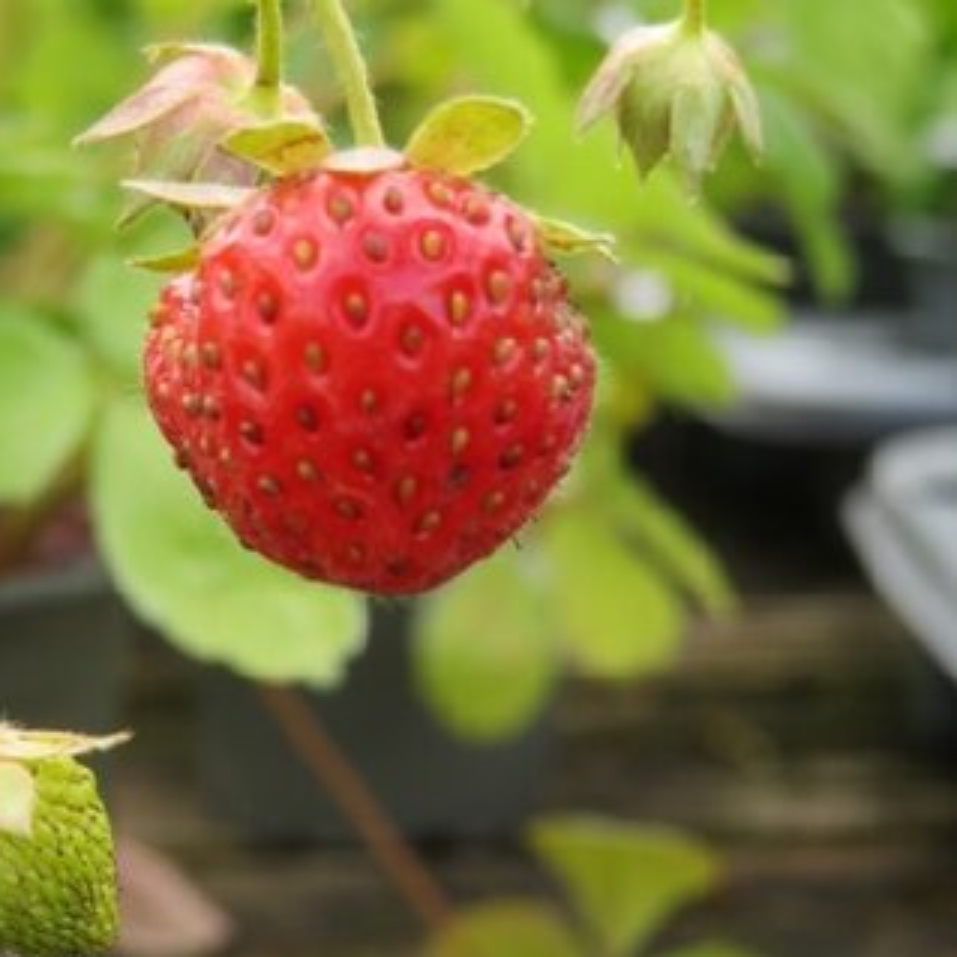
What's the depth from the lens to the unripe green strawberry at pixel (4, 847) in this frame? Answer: Looks like 28.8 cm.
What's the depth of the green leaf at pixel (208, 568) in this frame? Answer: Looks like 47.0 cm.
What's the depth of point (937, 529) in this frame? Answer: Looks like 60.0 cm.
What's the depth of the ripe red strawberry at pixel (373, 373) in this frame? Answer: Looks like 27.9 cm.
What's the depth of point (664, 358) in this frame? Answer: Looks like 56.6 cm.
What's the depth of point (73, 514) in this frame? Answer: Looks like 60.1 cm.
